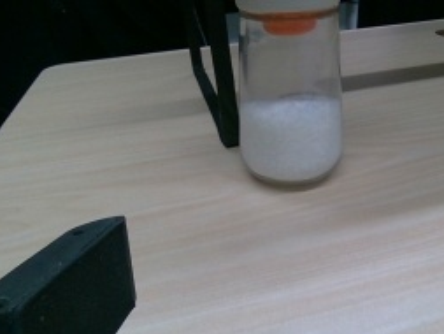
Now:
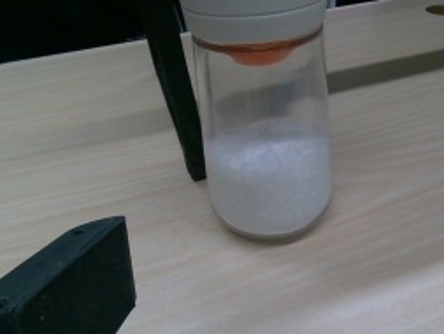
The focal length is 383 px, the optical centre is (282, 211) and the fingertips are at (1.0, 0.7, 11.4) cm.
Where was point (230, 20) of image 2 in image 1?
out of view
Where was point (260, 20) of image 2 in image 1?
out of view
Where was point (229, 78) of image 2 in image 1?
[261, 46]
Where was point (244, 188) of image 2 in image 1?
[271, 135]
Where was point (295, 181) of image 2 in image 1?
[312, 131]
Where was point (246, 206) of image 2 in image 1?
[271, 151]
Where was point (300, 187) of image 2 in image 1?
[316, 136]
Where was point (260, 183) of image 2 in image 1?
[284, 130]
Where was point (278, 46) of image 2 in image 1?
[303, 16]
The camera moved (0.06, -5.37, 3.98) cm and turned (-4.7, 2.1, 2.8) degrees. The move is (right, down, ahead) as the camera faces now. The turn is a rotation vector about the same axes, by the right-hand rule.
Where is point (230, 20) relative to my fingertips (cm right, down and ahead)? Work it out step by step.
In image 1: out of view, so can't triangulate
Depth by eye ≈ 15.8 cm
Right of the camera = (x - centre x) · depth / focal length = (230 - 282) · 15.8 / 383 = -2.1 cm
Down from the camera = (y - centre y) · depth / focal length = (20 - 211) · 15.8 / 383 = -7.9 cm
From the fingertips = (right, down, depth) - fingertips = (-2.1, -7.9, 15.8) - (1.0, 0.7, 11.4) = (-3.1, -8.6, 4.4) cm
Would closing now pinch that exact spot? no
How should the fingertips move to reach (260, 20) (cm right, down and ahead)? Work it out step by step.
In image 1: out of view, so can't triangulate
Depth by eye ≈ 15.8 cm
Right of the camera = (x - centre x) · depth / focal length = (260 - 282) · 15.8 / 383 = -0.9 cm
Down from the camera = (y - centre y) · depth / focal length = (20 - 211) · 15.8 / 383 = -7.9 cm
From the fingertips = (right, down, depth) - fingertips = (-0.9, -7.9, 15.8) - (1.0, 0.7, 11.4) = (-1.9, -8.6, 4.4) cm
Would closing now pinch that exact spot? no
